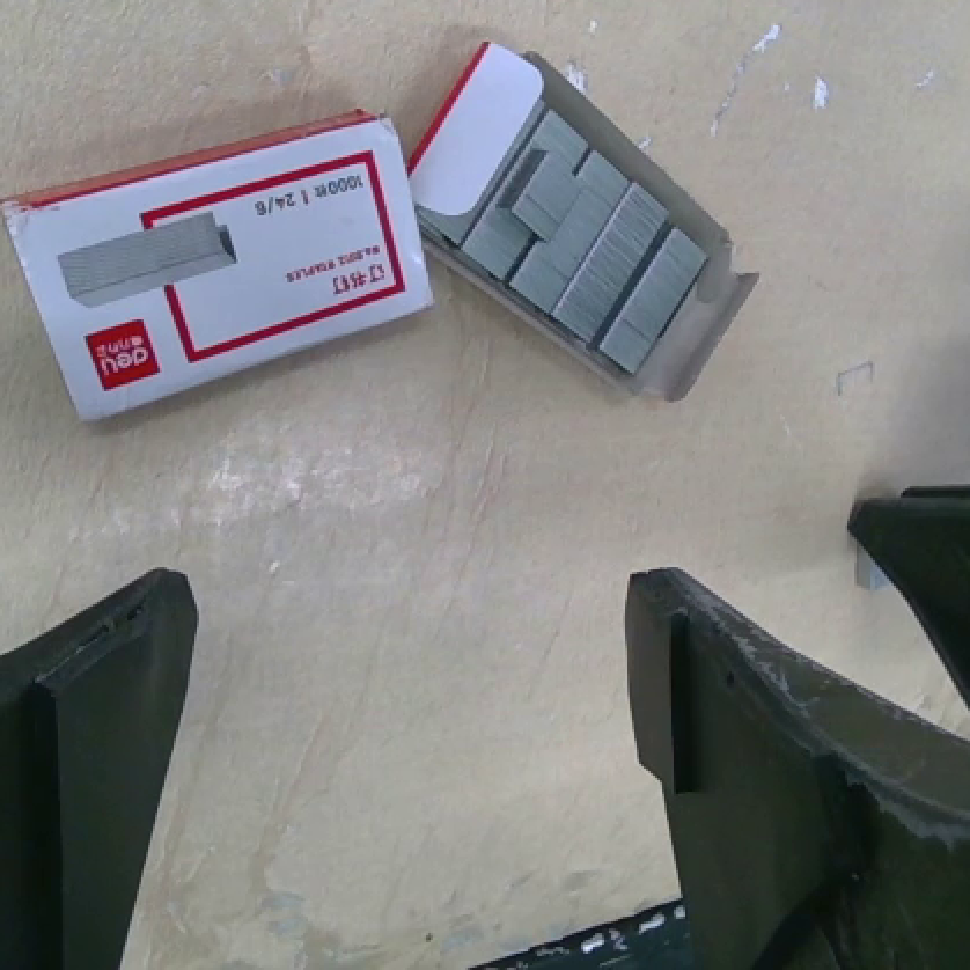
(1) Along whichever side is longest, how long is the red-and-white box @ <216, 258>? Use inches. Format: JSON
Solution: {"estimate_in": 2.6}
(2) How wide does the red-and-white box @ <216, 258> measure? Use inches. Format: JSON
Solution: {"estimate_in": 1.5}
